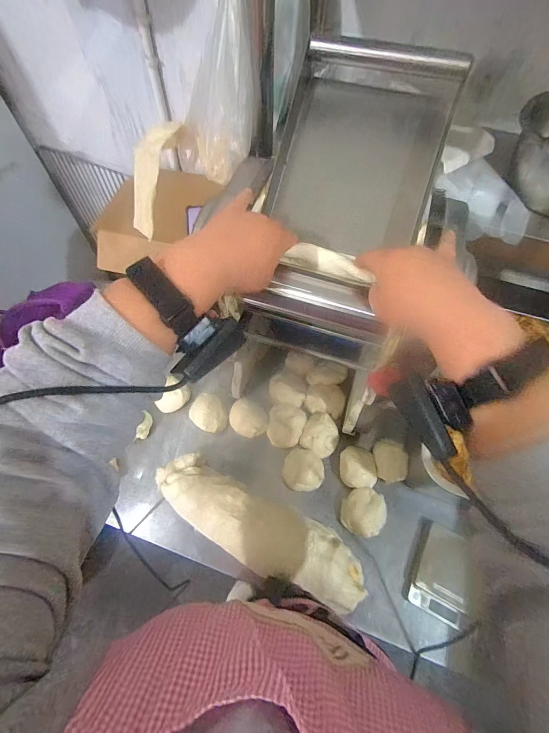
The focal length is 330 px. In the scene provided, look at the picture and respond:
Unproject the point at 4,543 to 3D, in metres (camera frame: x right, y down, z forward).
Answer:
(-0.152, 0.099, 0.187)

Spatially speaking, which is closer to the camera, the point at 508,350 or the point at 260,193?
the point at 508,350

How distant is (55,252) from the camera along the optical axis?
1.180 metres

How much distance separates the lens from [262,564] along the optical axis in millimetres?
484

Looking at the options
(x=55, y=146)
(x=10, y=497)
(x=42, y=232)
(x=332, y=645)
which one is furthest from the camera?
(x=42, y=232)

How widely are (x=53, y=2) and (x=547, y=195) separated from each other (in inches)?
39.13

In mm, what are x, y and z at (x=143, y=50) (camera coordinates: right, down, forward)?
(-266, -643, 679)

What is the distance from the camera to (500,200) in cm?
47.8

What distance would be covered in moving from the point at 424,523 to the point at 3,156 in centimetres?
135.4

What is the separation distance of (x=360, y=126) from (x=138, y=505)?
0.656m

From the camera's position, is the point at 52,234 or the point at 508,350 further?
the point at 52,234

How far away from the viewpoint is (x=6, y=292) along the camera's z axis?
108.5 centimetres

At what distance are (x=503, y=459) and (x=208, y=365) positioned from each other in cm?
23.0

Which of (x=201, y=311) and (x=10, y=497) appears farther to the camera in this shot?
(x=201, y=311)

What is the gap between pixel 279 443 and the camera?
1.994 ft

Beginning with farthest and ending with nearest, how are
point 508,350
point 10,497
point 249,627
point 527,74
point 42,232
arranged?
point 42,232 → point 527,74 → point 249,627 → point 508,350 → point 10,497

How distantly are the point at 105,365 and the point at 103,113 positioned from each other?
3.125ft

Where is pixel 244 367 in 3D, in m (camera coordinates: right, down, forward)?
(-0.054, 0.001, 0.597)

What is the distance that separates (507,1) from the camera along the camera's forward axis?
484 mm

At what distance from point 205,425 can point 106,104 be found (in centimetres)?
84.4

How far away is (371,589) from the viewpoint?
52.1 centimetres

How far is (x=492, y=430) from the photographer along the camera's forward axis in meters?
0.230

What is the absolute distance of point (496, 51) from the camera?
1.721ft
